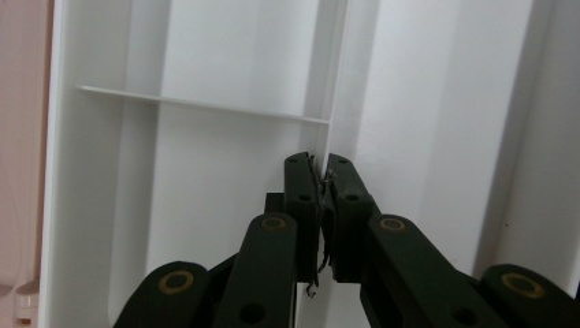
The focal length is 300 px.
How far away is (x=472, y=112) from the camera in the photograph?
16.4 centimetres

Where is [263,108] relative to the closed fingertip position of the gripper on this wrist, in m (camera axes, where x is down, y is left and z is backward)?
(-0.036, 0.024, -0.047)

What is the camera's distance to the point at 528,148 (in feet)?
0.529

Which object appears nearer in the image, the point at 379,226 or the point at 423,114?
the point at 379,226

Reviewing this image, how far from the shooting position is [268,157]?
16.4cm

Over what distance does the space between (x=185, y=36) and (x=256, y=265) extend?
0.132m

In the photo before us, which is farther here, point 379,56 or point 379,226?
point 379,56

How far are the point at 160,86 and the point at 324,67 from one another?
88mm

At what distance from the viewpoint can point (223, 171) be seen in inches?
6.48

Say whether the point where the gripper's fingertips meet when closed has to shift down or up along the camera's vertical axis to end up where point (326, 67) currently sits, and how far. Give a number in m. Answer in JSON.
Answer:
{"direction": "up", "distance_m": 0.058}

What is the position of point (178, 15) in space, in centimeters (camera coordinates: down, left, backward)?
(-7.4, 5.5, -14.6)

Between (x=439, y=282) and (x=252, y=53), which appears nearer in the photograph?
(x=439, y=282)

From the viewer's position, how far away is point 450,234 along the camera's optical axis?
17.1cm

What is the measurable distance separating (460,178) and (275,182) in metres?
0.105

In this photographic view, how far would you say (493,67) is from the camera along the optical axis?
16.2 cm

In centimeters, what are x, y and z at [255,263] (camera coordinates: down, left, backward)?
(2.1, 0.7, -6.2)

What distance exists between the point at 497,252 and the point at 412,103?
10.0 centimetres

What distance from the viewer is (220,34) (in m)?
0.150

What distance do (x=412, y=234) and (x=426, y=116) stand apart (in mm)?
113

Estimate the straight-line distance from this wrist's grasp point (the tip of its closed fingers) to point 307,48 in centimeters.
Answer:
8.1

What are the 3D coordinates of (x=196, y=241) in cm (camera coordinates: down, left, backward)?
(4.4, 5.2, -16.7)

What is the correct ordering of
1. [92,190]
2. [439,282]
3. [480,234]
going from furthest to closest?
[480,234] > [92,190] > [439,282]

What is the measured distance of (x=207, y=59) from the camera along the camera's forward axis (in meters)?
0.153

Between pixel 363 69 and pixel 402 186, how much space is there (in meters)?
0.069

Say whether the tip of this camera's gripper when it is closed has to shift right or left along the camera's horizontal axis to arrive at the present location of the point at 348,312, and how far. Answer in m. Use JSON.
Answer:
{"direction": "right", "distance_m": 0.025}

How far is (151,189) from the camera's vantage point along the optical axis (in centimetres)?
16.4

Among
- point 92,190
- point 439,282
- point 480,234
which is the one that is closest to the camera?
point 439,282
